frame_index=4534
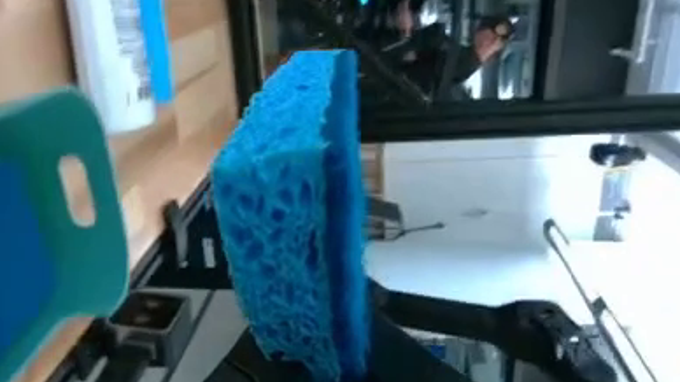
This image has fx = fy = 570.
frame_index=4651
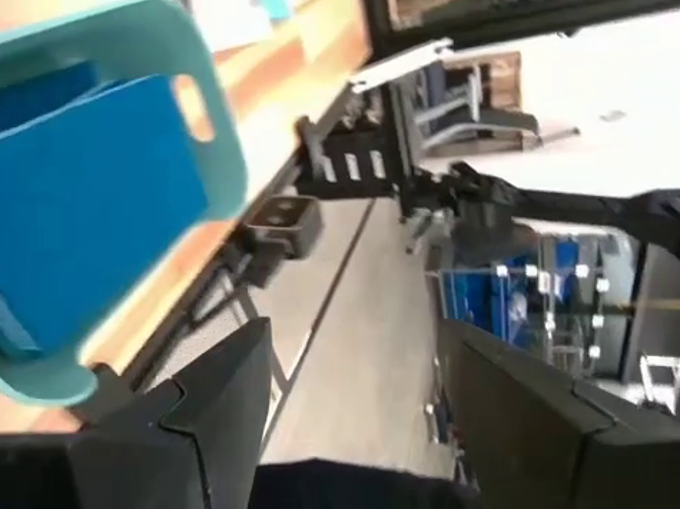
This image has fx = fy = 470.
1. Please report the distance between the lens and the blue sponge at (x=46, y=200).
0.15 m
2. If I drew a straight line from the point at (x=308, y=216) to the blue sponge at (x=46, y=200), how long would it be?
0.20 m
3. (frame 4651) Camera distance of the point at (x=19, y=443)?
0.03 m
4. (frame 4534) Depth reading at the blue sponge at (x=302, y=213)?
0.07 m
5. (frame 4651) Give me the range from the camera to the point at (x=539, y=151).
4.69 m
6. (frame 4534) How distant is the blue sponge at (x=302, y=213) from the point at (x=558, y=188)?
5.22 m
